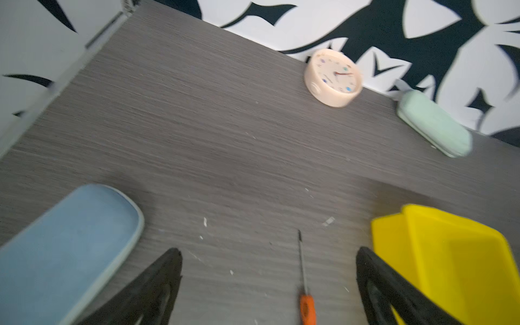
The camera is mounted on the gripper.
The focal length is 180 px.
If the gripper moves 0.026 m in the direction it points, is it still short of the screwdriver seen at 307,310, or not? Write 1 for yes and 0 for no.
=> 1
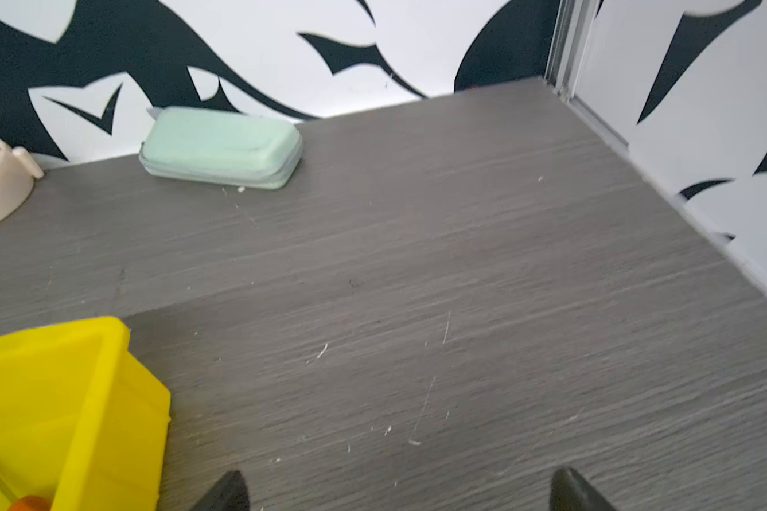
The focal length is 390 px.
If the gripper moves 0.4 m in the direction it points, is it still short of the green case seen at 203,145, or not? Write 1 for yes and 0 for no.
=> 0
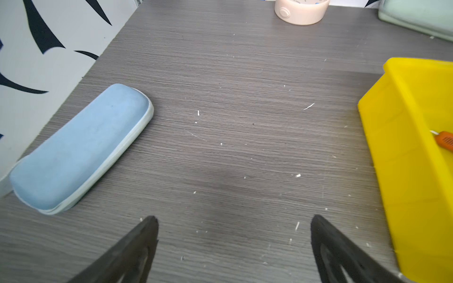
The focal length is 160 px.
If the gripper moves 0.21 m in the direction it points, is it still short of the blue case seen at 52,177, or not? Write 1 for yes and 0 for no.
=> 0
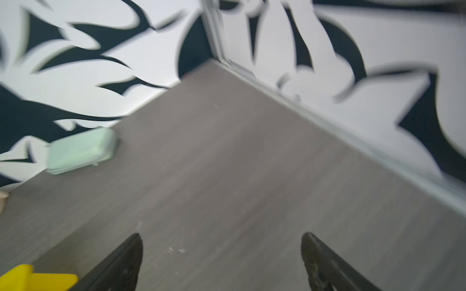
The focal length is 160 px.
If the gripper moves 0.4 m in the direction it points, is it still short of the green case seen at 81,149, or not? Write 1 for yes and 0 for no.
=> 0
